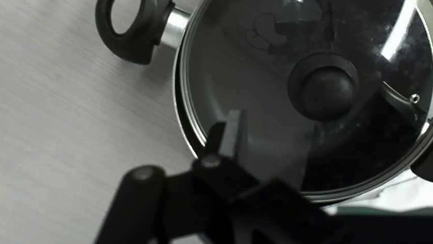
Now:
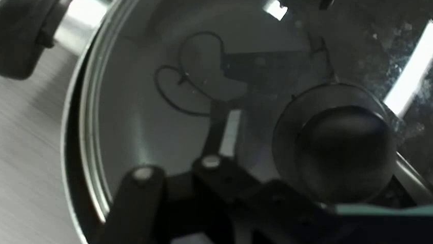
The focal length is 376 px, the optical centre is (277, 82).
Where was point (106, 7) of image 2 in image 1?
[187, 19]
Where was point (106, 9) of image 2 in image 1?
[187, 20]
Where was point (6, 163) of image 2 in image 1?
[132, 112]
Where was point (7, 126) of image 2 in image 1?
[130, 90]
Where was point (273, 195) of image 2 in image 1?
on the gripper
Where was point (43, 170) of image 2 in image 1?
[153, 116]
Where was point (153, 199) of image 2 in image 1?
on the gripper
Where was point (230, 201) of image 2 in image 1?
on the gripper
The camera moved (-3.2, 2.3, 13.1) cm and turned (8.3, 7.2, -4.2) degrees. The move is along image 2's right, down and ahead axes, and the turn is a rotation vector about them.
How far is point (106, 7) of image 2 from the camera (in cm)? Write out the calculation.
Match in image 1: (187, 19)
Lens distortion: small
Corrected for the turn = (187, 19) rotated by (-8.3, -7.2, 4.2) degrees = (140, 64)
Shift in y = 64 - 7 = 57 px
Pixels from centre = 64 - 82 = -18 px
Depth = (focal length * move down - pixels from centre * move ahead) / shift = (376 * 2.3 - (-18) * 13.1) / 57 = (864.8 - (-235.8)) / 57 = 1100.6 / 57 = 19.3 cm
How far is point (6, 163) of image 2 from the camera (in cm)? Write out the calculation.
Match in image 1: (132, 112)
Lens distortion: small
Corrected for the turn = (132, 112) rotated by (-8.3, -7.2, 4.2) degrees = (67, 158)
Shift in x = 67 - 6 = 61 px
Pixels from centre = 67 - 277 = -210 px
Depth = (focal length * move right - pixels from centre * move ahead) / shift = (376 * (-3.2) - (-210) * 13.1) / 61 = (-1203.2 - (-2751)) / 61 = 1547.8 / 61 = 25.4 cm
